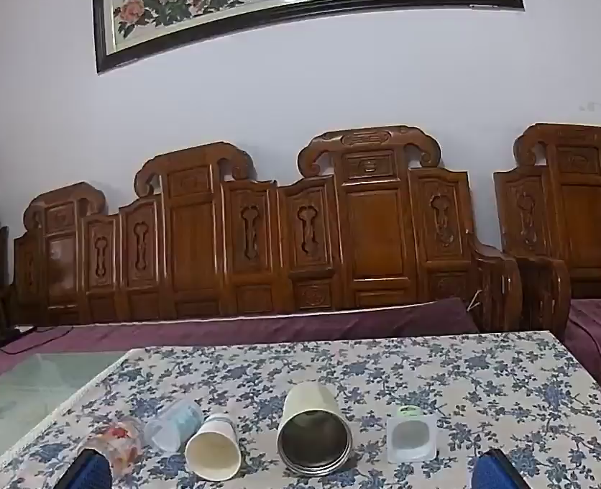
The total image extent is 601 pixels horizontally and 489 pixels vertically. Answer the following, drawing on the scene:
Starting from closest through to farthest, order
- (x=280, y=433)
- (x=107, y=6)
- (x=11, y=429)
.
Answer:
(x=280, y=433)
(x=11, y=429)
(x=107, y=6)

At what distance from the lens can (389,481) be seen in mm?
455

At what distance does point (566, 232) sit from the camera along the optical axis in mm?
1417

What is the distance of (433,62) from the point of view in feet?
5.05

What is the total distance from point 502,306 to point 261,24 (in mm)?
1377

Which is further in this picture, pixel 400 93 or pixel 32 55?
pixel 32 55

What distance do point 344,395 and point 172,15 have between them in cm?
172.6

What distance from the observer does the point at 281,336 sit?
4.440ft

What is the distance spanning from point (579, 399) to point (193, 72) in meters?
1.75

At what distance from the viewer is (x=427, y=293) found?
59.21 inches

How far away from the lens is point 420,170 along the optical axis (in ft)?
5.11

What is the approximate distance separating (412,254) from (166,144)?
42.92 inches

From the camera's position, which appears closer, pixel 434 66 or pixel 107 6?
pixel 434 66

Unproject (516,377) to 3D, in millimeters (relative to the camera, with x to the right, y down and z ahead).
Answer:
(374, 212, 671)

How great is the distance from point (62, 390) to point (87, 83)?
5.147 ft

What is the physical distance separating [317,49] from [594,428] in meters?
1.56

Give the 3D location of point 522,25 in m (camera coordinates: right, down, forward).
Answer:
(0.853, -0.906, 1.438)

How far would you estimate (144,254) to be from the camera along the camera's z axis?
1.77 metres

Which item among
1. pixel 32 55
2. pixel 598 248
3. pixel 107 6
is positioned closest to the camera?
pixel 598 248

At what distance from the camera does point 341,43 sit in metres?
1.60

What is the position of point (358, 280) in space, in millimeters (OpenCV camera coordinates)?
(205, 126, 1560)

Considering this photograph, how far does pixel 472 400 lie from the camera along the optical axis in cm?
62.0
